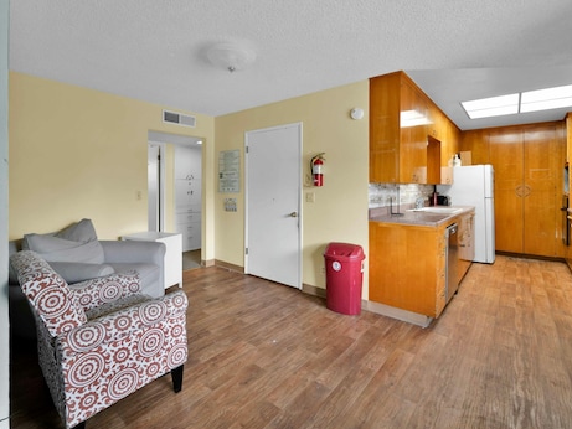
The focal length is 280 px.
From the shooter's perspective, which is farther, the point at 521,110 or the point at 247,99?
the point at 521,110

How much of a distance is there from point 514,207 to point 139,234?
19.7 ft

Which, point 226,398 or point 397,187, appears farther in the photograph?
point 397,187

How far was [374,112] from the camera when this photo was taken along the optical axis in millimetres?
2743

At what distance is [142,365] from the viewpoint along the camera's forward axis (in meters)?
1.53

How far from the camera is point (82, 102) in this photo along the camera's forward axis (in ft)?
9.23

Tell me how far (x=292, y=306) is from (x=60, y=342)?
203cm

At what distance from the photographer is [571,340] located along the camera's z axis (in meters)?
2.39

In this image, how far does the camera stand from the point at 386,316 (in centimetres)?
279

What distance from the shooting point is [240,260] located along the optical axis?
4007 mm

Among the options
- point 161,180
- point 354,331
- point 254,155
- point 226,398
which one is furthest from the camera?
point 161,180

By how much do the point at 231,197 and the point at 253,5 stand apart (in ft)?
8.86

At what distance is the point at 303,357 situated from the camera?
213 centimetres

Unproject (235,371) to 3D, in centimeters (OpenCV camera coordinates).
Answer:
(-35, 105, 196)

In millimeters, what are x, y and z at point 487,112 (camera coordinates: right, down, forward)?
(2897, -1507, 4062)

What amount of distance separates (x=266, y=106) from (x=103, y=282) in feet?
8.76

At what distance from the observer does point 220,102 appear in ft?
11.1

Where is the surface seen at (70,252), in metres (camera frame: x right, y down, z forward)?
(-1.86, 0.31, 2.36)

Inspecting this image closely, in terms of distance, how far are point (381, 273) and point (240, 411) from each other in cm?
173

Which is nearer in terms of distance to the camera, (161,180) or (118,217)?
(118,217)

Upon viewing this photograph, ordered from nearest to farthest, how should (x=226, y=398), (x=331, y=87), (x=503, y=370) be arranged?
(x=226, y=398) → (x=503, y=370) → (x=331, y=87)

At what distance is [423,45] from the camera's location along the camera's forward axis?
6.80 ft

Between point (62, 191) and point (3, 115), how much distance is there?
186cm
